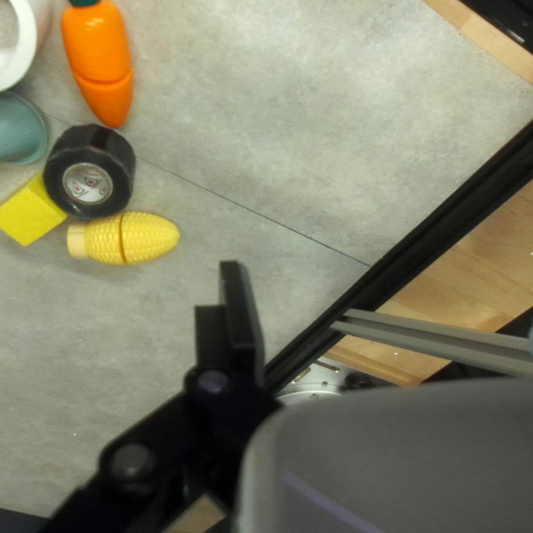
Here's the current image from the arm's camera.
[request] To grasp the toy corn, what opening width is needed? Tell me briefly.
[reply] 3.6 cm wide.
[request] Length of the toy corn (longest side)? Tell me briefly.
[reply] Around 7.9 cm, longest side.
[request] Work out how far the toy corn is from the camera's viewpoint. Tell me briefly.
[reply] Looks like 36.2 cm.
